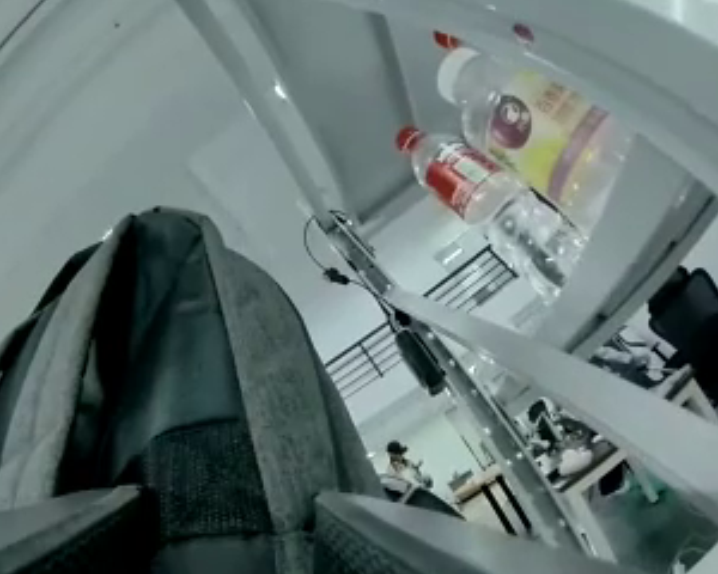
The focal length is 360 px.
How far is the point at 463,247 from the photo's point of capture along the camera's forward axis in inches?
204.24

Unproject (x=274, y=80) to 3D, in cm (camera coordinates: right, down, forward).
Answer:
(-9.4, -26.7, 42.6)

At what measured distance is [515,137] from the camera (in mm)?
204

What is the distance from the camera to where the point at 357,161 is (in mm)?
615

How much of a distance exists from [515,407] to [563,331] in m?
0.32

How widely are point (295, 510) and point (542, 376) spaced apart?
0.652 ft

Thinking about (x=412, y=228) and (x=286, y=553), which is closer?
(x=286, y=553)

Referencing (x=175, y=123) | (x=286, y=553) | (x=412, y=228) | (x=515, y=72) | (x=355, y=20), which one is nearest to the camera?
(x=286, y=553)

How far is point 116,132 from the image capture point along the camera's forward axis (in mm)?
1134

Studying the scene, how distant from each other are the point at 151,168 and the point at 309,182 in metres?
1.06

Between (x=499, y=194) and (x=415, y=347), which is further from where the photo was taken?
(x=415, y=347)

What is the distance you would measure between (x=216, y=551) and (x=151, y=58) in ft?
4.93

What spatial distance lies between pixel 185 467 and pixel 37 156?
5.082ft

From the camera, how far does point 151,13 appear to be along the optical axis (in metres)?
0.95

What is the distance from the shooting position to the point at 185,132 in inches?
52.64

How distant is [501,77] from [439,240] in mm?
5068

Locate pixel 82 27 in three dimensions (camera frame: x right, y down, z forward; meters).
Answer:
(-0.841, -0.914, 0.828)

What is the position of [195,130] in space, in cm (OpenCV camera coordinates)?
(-65.3, -68.2, 135.9)

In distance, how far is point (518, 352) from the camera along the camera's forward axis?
0.28 metres

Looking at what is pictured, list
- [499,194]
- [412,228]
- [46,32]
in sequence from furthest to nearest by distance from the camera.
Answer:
[412,228] → [46,32] → [499,194]

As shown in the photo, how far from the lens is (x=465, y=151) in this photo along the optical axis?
34.2 cm

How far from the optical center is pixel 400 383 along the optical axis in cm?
514.9

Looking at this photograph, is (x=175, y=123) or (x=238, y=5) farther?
(x=175, y=123)
